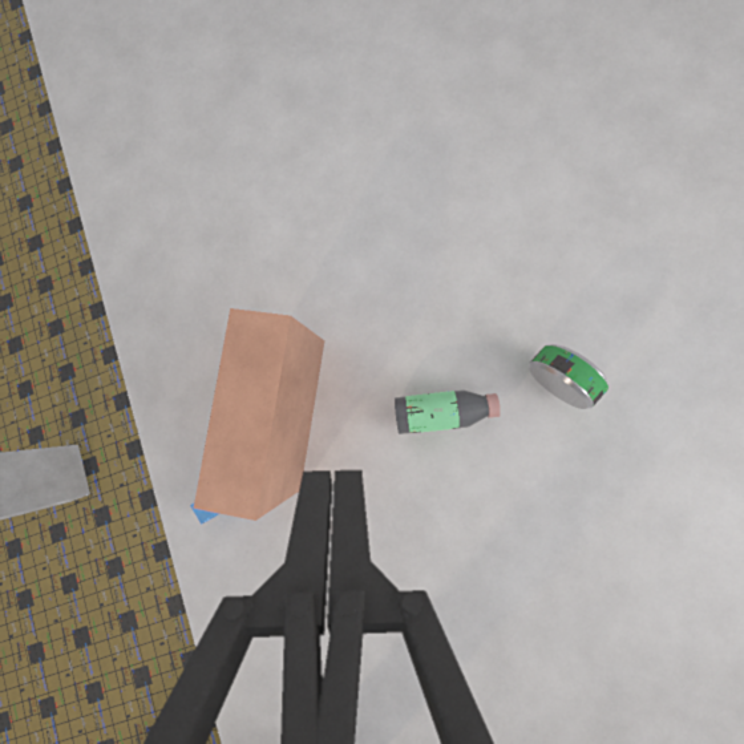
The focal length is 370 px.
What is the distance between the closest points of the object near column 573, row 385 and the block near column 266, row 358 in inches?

10.6

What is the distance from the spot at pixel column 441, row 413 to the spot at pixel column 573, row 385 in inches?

5.8

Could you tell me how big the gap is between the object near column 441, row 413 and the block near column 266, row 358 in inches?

4.4

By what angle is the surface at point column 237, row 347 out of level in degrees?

0

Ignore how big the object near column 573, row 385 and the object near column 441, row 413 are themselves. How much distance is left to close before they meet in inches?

2.0

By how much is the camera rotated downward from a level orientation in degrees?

81

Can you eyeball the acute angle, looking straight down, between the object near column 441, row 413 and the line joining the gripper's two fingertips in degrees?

5

